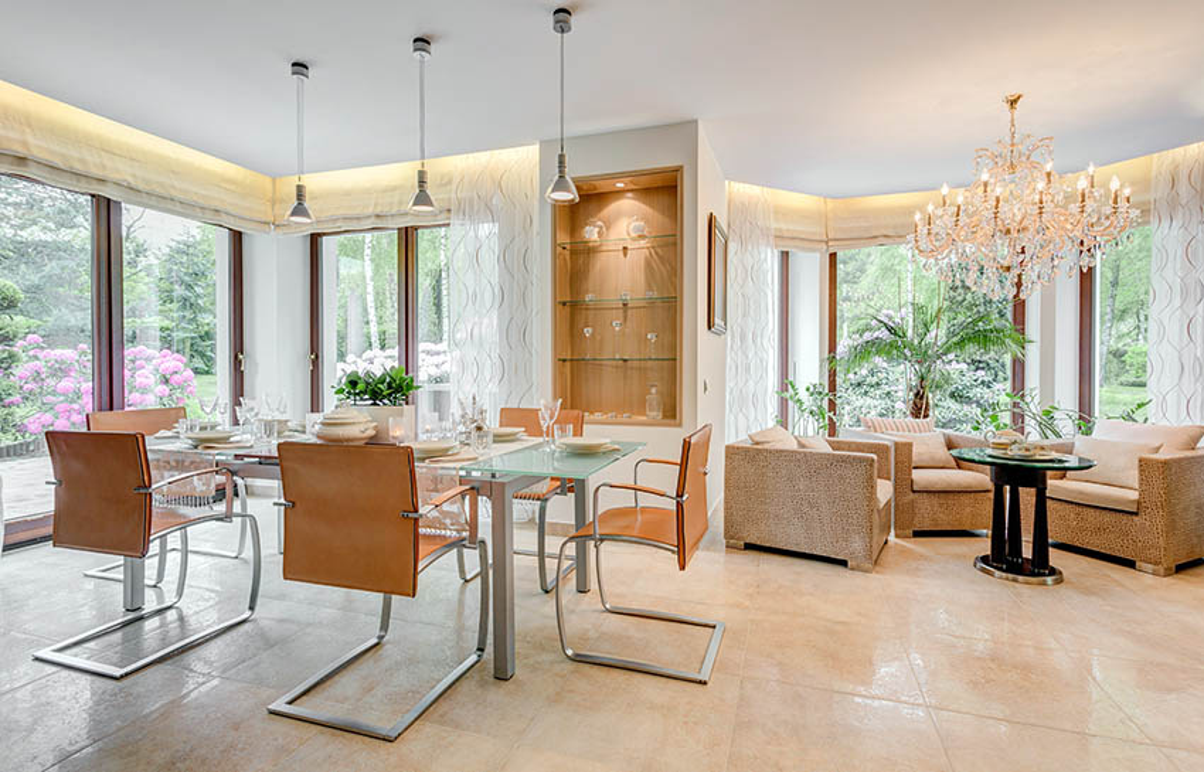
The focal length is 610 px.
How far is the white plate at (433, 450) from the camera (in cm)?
225.4
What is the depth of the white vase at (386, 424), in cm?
245.3
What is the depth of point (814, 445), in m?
3.756
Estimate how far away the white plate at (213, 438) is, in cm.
260.4
